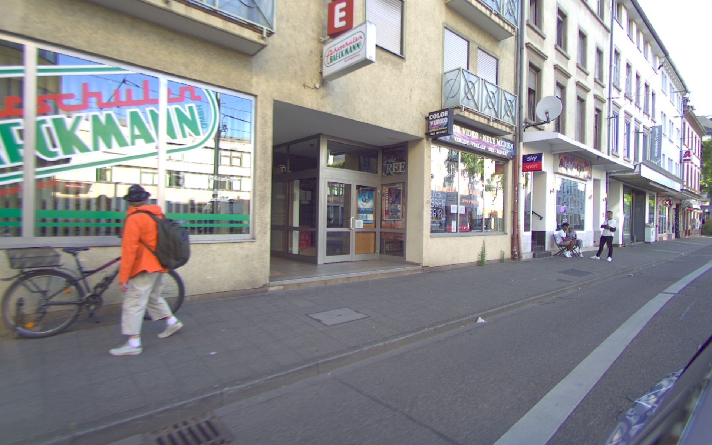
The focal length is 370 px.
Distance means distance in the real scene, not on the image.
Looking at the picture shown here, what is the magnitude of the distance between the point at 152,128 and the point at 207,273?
2.13 m

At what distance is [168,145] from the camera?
553cm

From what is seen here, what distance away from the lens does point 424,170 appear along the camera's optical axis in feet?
29.7

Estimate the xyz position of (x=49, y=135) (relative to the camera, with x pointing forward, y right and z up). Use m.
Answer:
(4.56, -3.73, 0.99)

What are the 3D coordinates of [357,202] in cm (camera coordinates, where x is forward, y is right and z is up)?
(965, 17, 40)

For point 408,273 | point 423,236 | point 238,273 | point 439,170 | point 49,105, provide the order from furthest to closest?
1. point 439,170
2. point 423,236
3. point 408,273
4. point 238,273
5. point 49,105

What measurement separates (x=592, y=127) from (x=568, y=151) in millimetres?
3919

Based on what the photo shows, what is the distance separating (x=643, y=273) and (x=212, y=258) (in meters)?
12.1

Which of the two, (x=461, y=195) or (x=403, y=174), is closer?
(x=403, y=174)

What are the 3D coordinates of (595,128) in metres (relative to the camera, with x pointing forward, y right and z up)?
(17.37, 11.53, 4.09)

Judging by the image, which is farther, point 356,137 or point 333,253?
point 333,253

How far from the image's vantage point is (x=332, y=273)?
714 centimetres

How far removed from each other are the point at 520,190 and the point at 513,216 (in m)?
0.91

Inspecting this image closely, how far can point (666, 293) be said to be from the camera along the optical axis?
780cm

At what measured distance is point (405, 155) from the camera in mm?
9604

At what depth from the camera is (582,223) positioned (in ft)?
54.8

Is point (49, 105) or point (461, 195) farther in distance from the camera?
point (461, 195)

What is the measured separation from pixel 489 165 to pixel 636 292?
208 inches

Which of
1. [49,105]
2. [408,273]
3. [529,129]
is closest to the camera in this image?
[49,105]

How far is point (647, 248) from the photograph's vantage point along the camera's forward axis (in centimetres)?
1954

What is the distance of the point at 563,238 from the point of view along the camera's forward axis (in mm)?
13832

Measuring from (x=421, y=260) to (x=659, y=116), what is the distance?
27748mm

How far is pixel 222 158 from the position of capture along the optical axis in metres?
6.15
